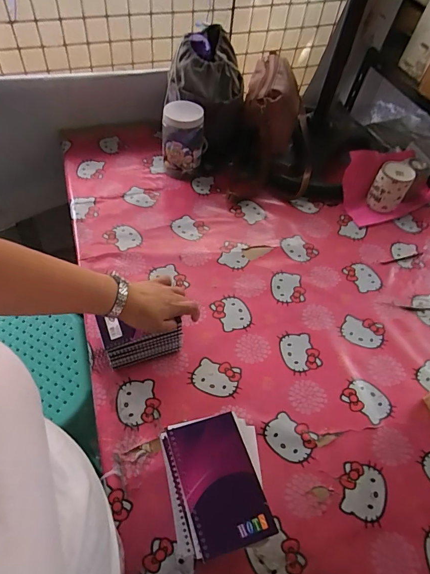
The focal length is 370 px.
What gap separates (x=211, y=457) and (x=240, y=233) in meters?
0.584

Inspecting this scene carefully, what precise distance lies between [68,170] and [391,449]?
966 millimetres

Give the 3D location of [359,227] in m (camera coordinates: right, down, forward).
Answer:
(0.348, -0.142, 0.932)

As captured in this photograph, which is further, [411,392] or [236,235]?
[236,235]

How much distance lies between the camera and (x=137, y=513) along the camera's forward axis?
20.13 inches

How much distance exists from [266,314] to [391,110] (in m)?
1.073

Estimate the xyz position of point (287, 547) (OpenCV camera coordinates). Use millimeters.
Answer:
(103, 370, 505)

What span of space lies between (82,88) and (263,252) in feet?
2.150

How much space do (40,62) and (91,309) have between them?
787 millimetres

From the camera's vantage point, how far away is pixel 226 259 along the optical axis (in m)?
0.832

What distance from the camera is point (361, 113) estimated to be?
55.97 inches

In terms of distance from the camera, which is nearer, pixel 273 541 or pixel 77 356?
pixel 273 541

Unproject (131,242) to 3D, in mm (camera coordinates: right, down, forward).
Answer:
(-191, -100, 840)

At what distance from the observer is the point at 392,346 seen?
73.2cm

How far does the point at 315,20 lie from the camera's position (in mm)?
1113

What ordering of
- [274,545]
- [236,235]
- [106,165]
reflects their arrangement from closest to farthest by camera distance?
1. [274,545]
2. [236,235]
3. [106,165]

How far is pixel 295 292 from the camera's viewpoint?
0.790 metres

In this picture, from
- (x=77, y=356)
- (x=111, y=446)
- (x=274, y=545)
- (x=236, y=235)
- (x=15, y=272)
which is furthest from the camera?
(x=236, y=235)

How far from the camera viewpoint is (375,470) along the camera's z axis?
1.919 feet

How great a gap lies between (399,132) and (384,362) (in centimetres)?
93.7

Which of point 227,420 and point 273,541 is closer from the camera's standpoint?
point 227,420

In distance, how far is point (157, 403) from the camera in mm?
617

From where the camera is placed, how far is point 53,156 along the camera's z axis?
102.8 cm
